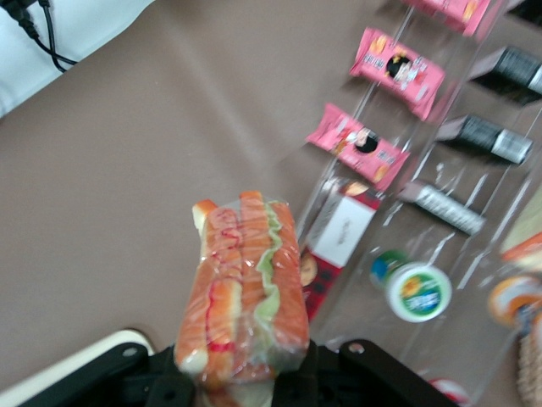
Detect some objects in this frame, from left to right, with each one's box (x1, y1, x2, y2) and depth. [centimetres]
- clear plastic tray: [297, 1, 542, 402], 48.0 cm
- red and white box: [301, 181, 382, 321], 36.7 cm
- pink snack packet: [306, 104, 409, 191], 40.4 cm
- pink snack packet: [350, 28, 445, 120], 39.4 cm
- white round container: [384, 262, 452, 322], 31.1 cm
- black small box: [436, 114, 533, 164], 32.1 cm
- black small box: [469, 47, 542, 106], 31.5 cm

